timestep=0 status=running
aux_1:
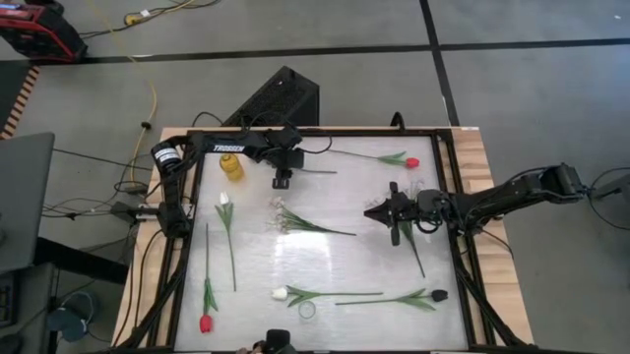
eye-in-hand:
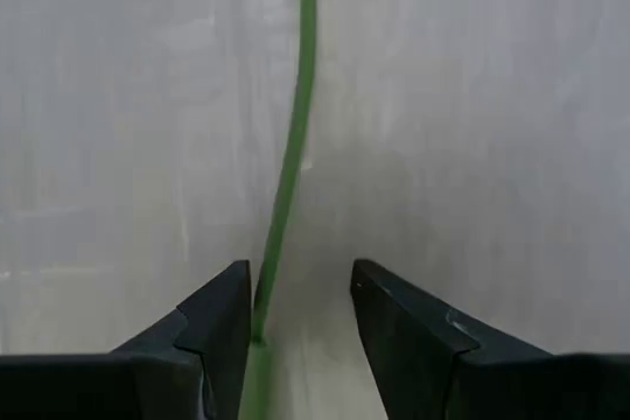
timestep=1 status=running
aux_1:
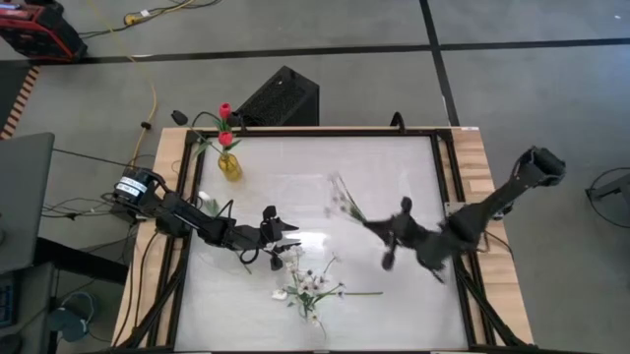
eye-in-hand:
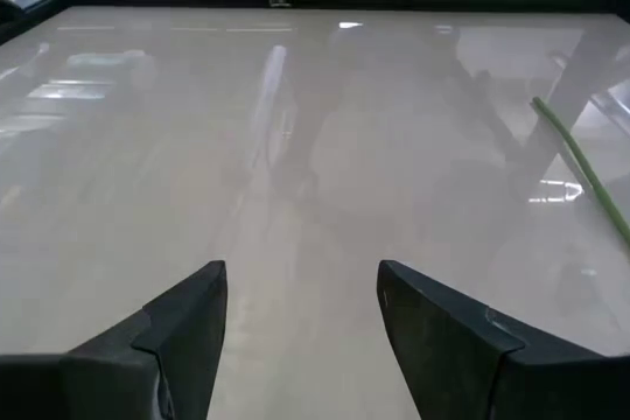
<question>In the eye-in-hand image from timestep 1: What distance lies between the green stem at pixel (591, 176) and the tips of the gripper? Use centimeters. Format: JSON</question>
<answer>{"estimate_cm": 24.0}</answer>
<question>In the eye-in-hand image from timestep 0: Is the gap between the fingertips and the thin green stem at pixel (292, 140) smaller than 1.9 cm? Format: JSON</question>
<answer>{"estimate": false}</answer>
